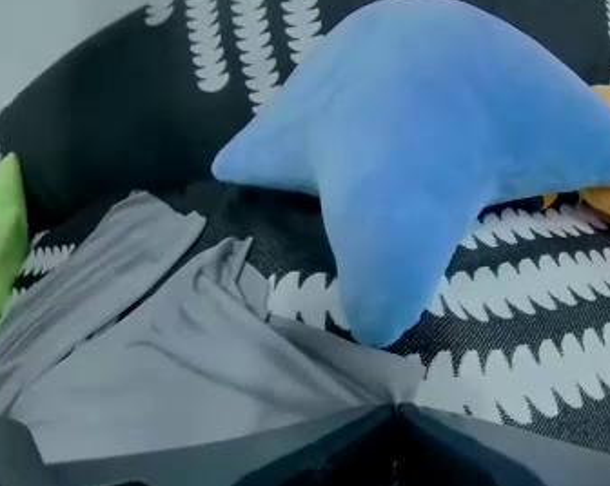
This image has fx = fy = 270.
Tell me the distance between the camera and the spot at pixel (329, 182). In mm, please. 164 millimetres.
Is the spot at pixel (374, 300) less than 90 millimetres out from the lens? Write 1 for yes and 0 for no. 0
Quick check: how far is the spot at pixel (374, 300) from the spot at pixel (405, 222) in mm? 43 millimetres.
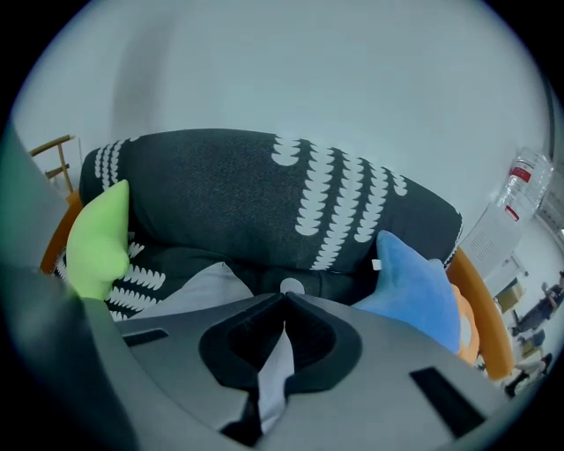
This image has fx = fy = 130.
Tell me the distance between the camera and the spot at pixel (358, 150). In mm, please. 266 millimetres.
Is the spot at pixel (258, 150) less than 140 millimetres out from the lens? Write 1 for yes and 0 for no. 0
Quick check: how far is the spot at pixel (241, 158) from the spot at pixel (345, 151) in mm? 230 millimetres.
